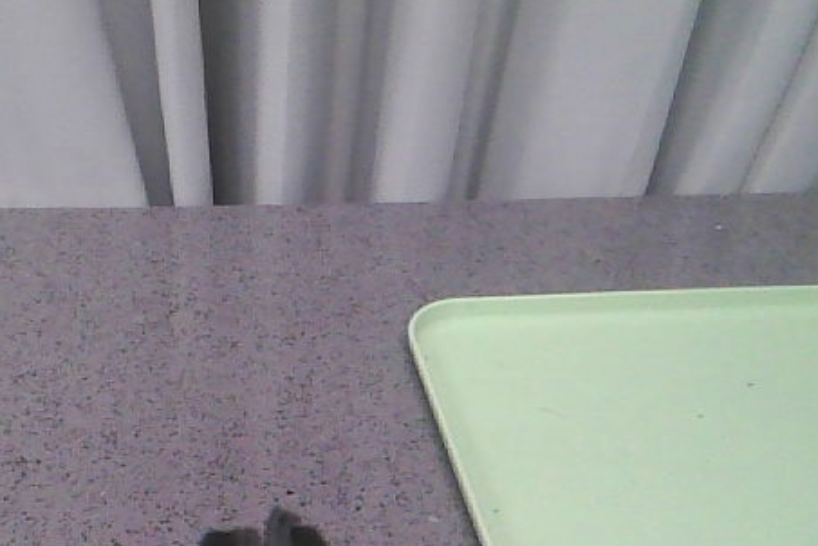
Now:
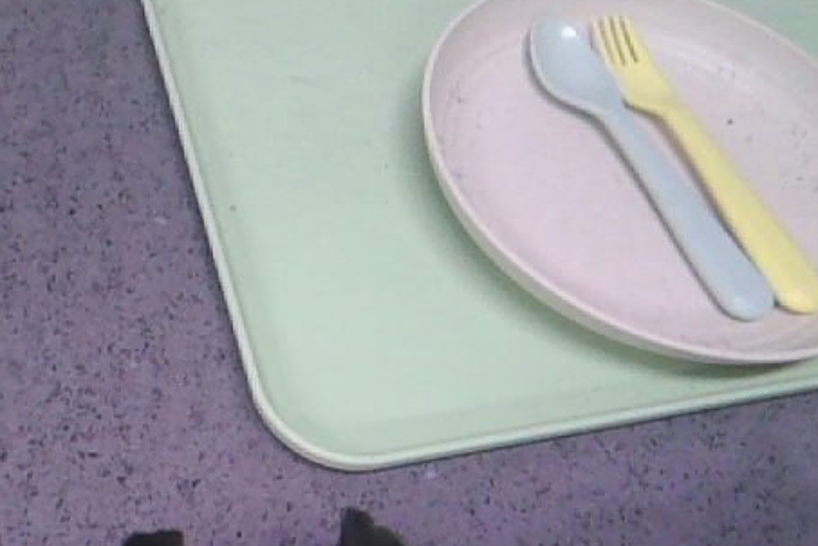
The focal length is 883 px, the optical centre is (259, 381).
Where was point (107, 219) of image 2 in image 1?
[388, 516]
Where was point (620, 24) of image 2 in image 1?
out of view
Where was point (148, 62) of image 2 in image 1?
[417, 395]
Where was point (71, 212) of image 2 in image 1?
[357, 508]
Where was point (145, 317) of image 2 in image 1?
out of view
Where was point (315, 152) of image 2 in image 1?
[566, 469]
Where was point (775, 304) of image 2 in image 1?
out of view
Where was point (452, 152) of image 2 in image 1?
[697, 473]
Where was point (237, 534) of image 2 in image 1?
out of view
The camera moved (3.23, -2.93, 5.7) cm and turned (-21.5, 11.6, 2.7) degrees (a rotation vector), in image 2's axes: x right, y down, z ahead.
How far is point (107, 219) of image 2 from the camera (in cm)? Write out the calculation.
Same point in image 1: (388, 516)
Lens distortion: small
Without the rotation = (388, 516) rotated by (21.5, -11.6, -2.7) degrees = (205, 177)
Parallax in x = 205 − 107 = 98 px
Pixels from centre = 205 − 259 = -54 px
Depth = (focal length × move right − pixels from centre × move ahead) / parallax = (883 × 3.23 − (-54) × 5.7) / 98 = (2852.09 − (-307.8)) / 98 = 3159.89 / 98 = 32.2 cm
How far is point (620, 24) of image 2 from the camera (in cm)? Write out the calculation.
Same point in image 1: out of view, so can't triangulate
Depth by eye ≈ 39.8 cm
